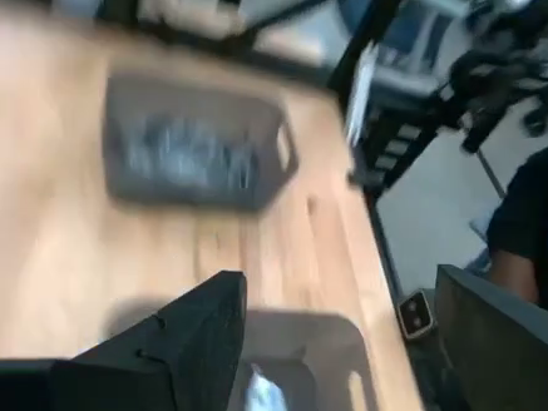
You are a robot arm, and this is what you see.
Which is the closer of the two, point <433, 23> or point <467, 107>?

point <467, 107>

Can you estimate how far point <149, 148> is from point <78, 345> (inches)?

7.4

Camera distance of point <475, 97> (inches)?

23.7

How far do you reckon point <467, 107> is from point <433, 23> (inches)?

43.4

